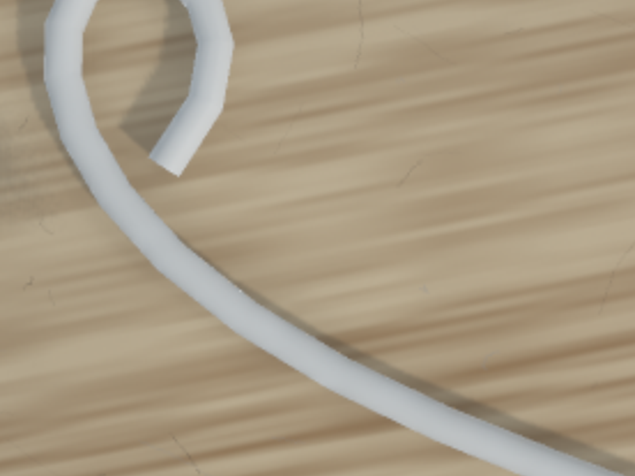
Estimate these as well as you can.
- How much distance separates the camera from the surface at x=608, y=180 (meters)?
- It's 0.164 meters away.
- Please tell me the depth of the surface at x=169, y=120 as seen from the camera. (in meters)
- 0.168 meters.
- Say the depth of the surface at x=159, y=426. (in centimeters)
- Estimated at 16.7 centimeters.
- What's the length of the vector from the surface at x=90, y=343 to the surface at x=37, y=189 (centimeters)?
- Estimated: 3.0 centimeters.
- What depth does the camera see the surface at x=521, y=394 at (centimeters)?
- Around 16.4 centimeters.
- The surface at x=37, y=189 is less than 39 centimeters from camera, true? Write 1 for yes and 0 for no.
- 1
